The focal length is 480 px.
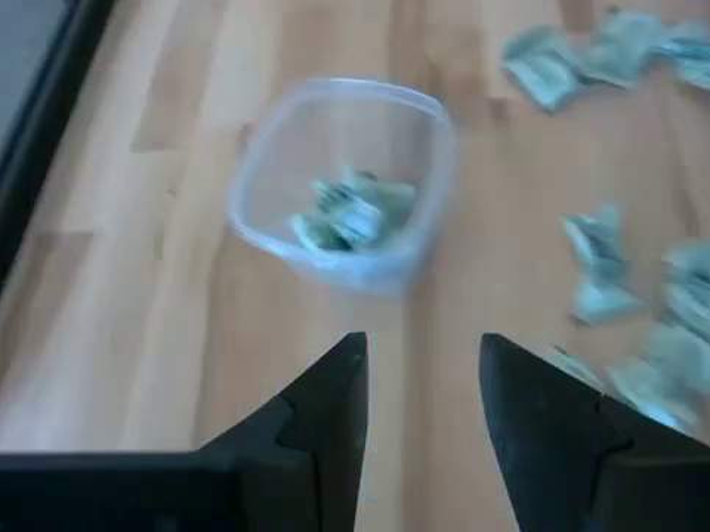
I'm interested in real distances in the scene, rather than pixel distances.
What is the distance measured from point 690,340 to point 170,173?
0.275 metres

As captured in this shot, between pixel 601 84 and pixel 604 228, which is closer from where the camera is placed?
pixel 604 228

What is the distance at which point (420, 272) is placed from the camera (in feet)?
0.739

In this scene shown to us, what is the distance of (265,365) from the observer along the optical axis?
8.78 inches

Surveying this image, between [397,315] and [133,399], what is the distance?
0.429 feet

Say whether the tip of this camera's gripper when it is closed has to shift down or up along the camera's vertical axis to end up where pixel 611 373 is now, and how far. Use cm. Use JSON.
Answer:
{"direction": "down", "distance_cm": 2.2}

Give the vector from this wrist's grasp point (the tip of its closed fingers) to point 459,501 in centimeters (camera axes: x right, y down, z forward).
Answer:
(2.4, 7.1, 7.3)

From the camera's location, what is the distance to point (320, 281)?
0.770 feet

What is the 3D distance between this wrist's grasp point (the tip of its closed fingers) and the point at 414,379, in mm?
101

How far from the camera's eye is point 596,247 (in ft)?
0.664

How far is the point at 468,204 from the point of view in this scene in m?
0.235

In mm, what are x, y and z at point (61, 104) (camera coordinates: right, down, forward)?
(-192, -106, 323)

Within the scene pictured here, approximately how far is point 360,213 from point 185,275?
0.347ft

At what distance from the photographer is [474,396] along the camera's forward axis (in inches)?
7.74

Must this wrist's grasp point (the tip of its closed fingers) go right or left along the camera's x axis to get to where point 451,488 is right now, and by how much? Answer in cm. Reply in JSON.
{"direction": "right", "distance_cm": 2.2}

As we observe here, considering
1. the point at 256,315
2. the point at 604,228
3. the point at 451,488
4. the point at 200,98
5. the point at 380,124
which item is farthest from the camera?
the point at 200,98

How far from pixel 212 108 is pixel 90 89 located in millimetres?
100

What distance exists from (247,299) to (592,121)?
19.7 cm

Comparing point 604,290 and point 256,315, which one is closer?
point 604,290

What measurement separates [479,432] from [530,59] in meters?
0.196

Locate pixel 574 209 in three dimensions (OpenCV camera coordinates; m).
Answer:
(0.104, -0.027, 0.222)

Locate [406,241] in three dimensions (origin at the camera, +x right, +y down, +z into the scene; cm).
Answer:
(2.4, -1.1, 22.5)

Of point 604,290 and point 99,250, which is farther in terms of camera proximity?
point 99,250

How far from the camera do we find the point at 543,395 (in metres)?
0.073

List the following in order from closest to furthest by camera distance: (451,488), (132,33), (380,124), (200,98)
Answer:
(451,488)
(380,124)
(200,98)
(132,33)

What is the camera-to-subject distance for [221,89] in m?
0.308

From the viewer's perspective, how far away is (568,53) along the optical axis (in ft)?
0.827
